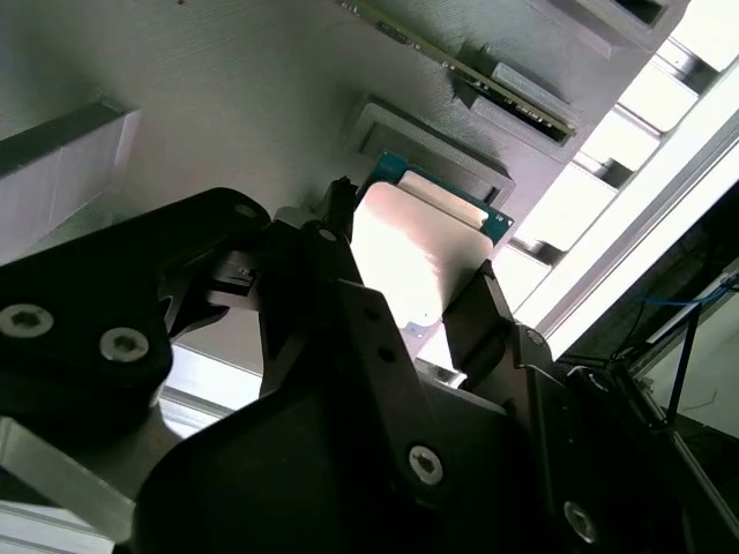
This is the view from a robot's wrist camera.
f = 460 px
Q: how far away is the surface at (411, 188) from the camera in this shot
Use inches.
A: approx. 5.4 inches
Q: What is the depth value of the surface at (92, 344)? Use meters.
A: approx. 0.063 meters
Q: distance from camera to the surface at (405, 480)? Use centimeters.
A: approx. 5.9 centimeters
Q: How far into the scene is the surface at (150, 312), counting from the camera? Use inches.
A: approx. 2.9 inches
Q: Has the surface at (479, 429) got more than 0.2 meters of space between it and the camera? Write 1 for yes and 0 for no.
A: 0
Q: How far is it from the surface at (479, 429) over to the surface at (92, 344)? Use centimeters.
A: approx. 6.6 centimeters
